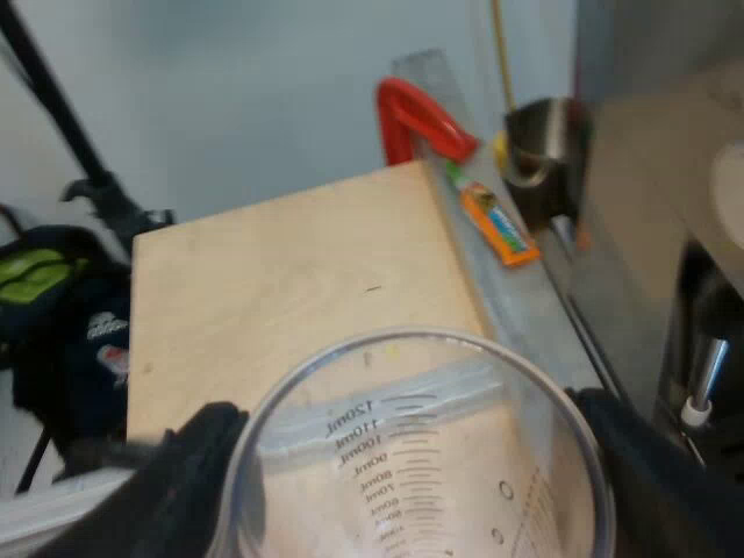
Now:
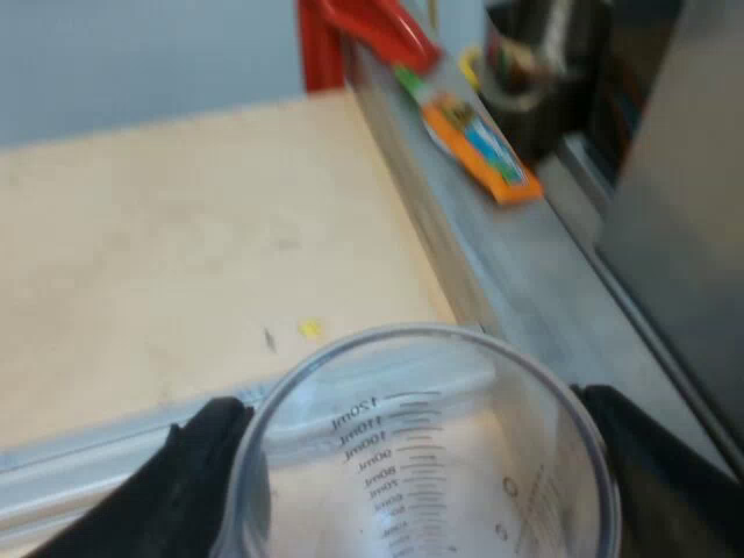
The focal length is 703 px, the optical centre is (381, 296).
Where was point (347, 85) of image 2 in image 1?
[415, 160]
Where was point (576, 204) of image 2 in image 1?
[560, 266]
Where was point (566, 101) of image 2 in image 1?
[560, 187]
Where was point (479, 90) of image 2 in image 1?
[503, 174]
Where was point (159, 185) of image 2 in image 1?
[287, 246]
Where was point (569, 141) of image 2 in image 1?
[556, 222]
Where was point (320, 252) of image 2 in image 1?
[395, 294]
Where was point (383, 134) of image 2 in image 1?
[438, 204]
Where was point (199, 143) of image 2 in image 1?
[311, 211]
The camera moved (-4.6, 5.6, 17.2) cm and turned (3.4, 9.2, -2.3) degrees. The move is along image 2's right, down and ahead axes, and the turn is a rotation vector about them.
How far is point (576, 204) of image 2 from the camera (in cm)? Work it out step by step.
Match in image 1: (560, 266)
Lens distortion: small
Without the rotation = (560, 266) rotated by (-3.4, -9.2, 2.3) degrees = (444, 313)
Disparity in x = 444 − 576 = -132 px
Pixels from centre = 444 − 381 = 63 px
Depth = (focal length × move right − pixels from centre × move ahead) / disparity = (703 × (-4.6) − 63 × 17.2) / (-132) = (-3233.8 − 1083.6) / (-132) = -4317.4 / (-132) = 32.7 cm
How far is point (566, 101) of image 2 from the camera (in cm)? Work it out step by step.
Match in image 1: (560, 187)
Lens distortion: small
Without the rotation = (560, 187) rotated by (-3.4, -9.2, 2.3) degrees = (446, 237)
Disparity in y = 237 − 101 = 136 px
Pixels from centre = 237 − 296 = -59 px
Depth = (focal length × move down − pixels from centre × move ahead) / disparity = (703 × 5.6 − (-59) × 17.2) / 136 = (3936.8 − (-1014.8)) / 136 = 4951.6 / 136 = 36.4 cm
